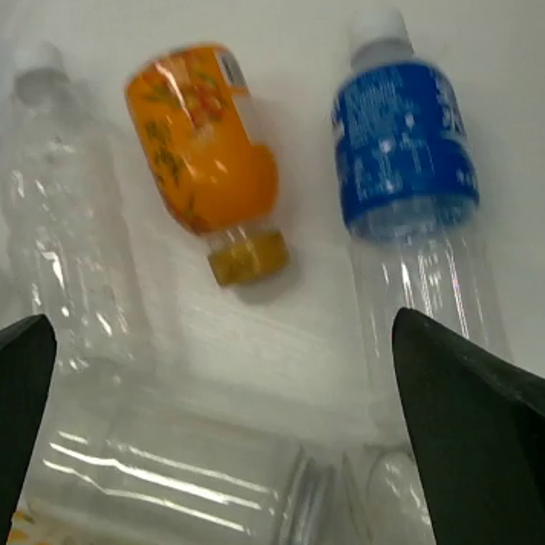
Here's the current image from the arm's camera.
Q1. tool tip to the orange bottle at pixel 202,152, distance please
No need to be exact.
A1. 16 centimeters

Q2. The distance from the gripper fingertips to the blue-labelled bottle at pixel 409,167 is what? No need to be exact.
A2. 15 centimeters

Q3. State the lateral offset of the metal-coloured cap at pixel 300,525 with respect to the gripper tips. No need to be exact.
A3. 3 centimeters to the right

